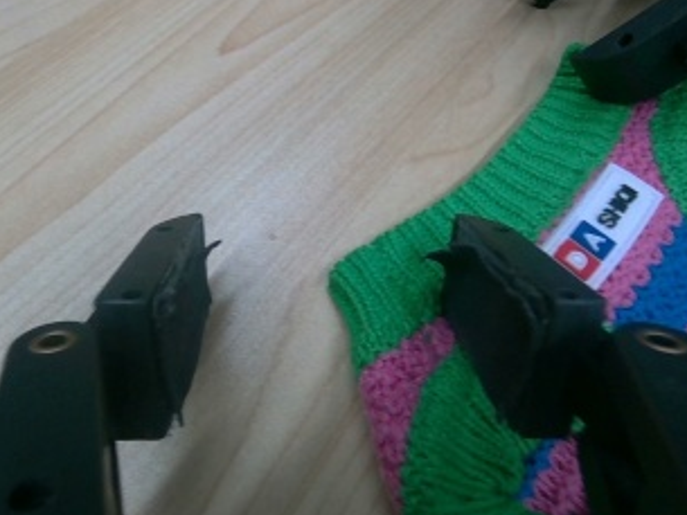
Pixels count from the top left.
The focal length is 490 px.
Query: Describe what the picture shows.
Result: Black gripper fingers are positioned around the edge of a green, pink and blue knitted item with a small sewn-on tag, on a light wood-grain surface.
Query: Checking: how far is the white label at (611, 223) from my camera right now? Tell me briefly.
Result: 4.6 inches, roughly.
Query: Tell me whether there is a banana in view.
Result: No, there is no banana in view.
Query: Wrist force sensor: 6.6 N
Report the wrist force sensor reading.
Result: 6.6 N
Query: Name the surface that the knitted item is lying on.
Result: a light wood-grain surface
